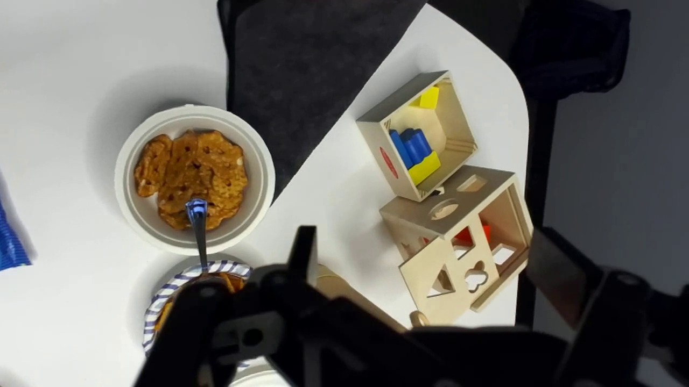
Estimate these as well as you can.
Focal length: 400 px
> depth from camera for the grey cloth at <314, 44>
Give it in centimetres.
I'd say 48.7 centimeters.
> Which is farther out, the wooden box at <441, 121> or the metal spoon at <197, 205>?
Looks like the wooden box.
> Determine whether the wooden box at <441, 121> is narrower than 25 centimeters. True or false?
True.
